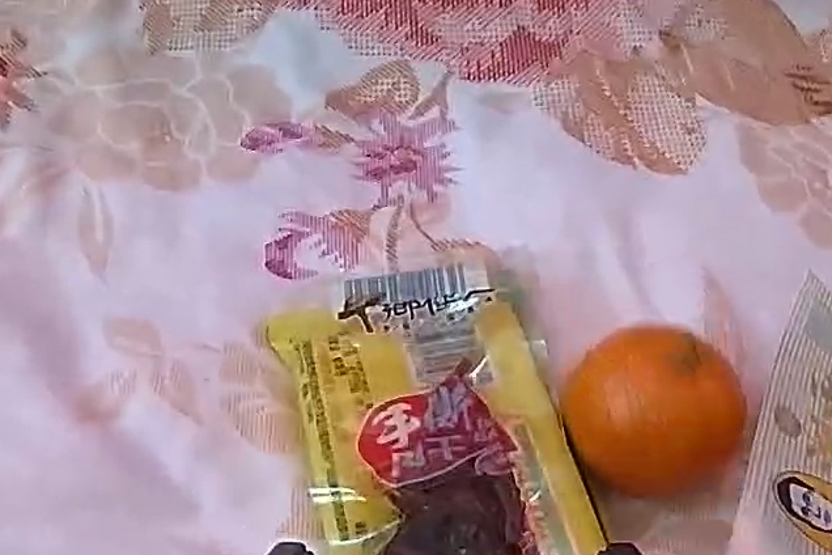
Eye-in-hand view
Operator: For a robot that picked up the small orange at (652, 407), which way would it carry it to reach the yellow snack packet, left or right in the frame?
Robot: left
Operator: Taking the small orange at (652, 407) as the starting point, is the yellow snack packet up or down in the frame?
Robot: down
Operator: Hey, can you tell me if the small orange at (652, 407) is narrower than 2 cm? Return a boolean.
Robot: false
